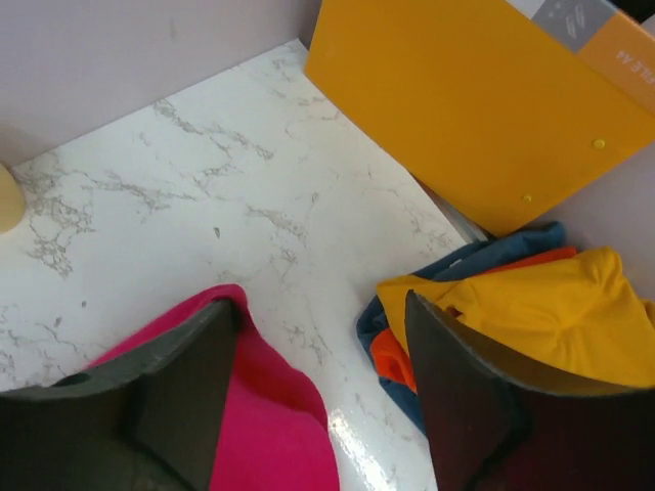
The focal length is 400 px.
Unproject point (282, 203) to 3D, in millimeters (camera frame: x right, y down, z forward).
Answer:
(-46, -47, 437)

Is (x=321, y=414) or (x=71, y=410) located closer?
(x=71, y=410)

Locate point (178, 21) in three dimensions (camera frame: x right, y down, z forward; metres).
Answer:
(-0.145, -0.222, 0.391)

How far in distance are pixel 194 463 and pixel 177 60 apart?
1.435 feet

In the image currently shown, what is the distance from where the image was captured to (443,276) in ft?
1.358

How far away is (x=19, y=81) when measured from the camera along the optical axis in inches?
13.60

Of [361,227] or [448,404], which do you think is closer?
[448,404]

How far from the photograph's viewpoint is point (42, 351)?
0.360 m

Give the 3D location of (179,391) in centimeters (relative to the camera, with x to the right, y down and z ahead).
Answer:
(-3.3, 3.3, 9.0)

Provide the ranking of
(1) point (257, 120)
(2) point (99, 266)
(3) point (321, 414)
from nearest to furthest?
(3) point (321, 414) < (2) point (99, 266) < (1) point (257, 120)

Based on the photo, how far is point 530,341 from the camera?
0.339 metres

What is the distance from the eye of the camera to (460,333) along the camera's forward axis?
0.101 m

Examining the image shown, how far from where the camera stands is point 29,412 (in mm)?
46

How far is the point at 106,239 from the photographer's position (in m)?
0.401

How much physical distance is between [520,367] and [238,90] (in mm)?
473

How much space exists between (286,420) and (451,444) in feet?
0.898

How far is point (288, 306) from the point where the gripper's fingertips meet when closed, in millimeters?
258

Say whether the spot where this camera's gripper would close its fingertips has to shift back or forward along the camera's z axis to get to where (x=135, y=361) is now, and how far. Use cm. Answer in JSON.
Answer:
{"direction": "back", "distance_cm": 6.3}

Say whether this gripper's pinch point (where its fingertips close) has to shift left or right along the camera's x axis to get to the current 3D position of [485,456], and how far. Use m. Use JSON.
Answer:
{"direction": "right", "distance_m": 0.032}

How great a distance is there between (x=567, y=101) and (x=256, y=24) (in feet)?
1.107

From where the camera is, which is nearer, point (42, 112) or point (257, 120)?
point (42, 112)

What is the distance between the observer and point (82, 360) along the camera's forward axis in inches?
14.25

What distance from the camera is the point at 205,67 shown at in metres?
0.460

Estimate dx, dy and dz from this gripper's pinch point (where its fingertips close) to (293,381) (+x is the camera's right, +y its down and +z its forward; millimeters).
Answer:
(-28, 103, 219)

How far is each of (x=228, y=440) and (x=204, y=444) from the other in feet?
0.826

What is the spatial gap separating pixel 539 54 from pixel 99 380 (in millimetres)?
354

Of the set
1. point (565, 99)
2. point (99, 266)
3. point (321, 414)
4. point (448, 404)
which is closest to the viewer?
point (448, 404)
